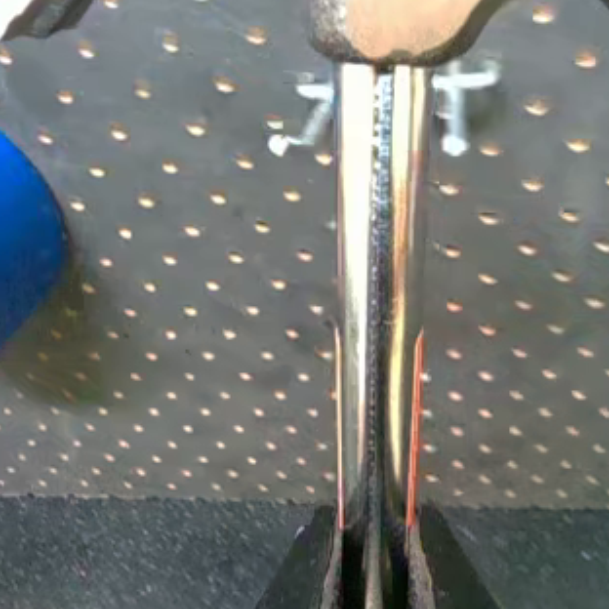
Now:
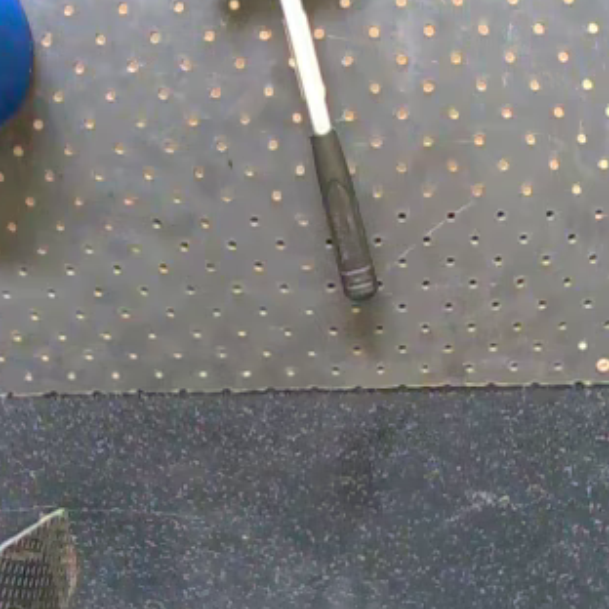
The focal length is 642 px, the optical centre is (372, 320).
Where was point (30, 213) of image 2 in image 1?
[98, 365]
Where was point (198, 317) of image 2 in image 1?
[300, 449]
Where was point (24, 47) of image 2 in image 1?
[50, 226]
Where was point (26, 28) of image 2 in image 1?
[50, 199]
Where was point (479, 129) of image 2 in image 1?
out of view
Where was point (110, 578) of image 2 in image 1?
out of view
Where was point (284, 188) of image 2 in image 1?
hidden
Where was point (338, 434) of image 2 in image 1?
hidden
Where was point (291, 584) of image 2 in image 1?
out of view
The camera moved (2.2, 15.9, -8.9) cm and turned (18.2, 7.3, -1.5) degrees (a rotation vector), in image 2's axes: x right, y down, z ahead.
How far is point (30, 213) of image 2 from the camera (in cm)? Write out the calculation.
Same point in image 1: (98, 365)
Lens distortion: small
With the camera's turn undone = (98, 365) rotated by (-18.2, -7.3, 1.5) degrees = (-37, 584)
Disparity in y = 584 - 213 = 371 px
Pixels from centre = 584 - 320 = 264 px
Depth = (focal length * move down - pixels from centre * move ahead) / disparity = (642 * 15.9 - 264 * (-8.9)) / 371 = (10207.8 - (-2349.6)) / 371 = 12557.4 / 371 = 33.8 cm
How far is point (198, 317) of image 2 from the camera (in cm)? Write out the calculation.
Same point in image 1: (300, 449)
Lens distortion: small
With the camera's turn undone = (300, 449) rotated by (-18.2, -7.3, 1.5) degrees = (193, 688)
Disparity in y = 688 - 317 = 371 px
Pixels from centre = 688 - 320 = 368 px
Depth = (focal length * move down - pixels from centre * move ahead) / disparity = (642 * 15.9 - 368 * (-8.9)) / 371 = (10207.8 - (-3275.2)) / 371 = 13483 / 371 = 36.3 cm
